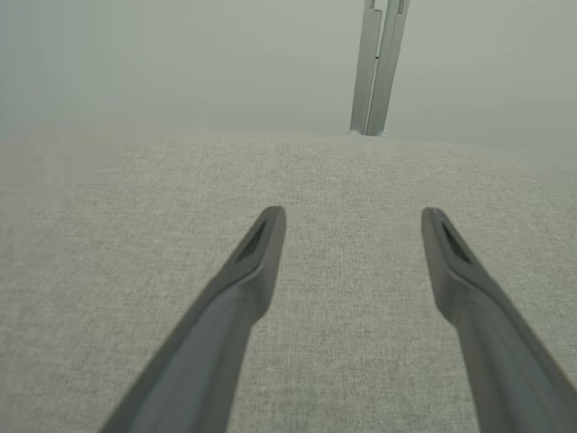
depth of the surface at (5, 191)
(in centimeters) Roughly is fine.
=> about 30 cm
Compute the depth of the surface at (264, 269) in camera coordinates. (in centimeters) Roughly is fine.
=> about 8 cm
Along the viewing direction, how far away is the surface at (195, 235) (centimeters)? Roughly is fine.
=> about 25 cm
